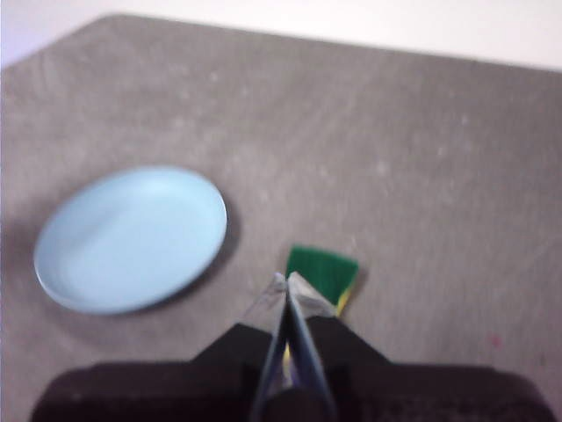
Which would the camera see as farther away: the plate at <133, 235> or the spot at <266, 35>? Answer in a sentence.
My answer is the spot at <266, 35>.

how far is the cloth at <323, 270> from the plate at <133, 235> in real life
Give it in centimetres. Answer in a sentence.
The distance is about 22.7 cm.

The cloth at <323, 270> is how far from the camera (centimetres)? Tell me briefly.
About 36.9 cm from the camera.

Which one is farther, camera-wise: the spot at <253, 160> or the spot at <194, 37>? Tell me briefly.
The spot at <194, 37>, I'd say.

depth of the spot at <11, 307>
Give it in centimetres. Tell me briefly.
Approximately 40.2 cm.

